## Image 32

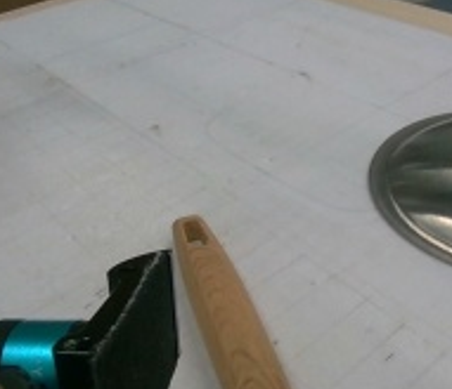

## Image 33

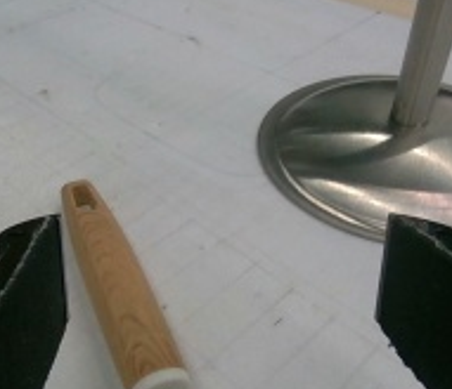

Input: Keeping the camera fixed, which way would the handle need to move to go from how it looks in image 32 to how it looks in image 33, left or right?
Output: Left.
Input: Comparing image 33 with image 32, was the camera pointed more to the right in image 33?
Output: Yes.
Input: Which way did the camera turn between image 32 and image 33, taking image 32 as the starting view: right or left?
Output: Right.
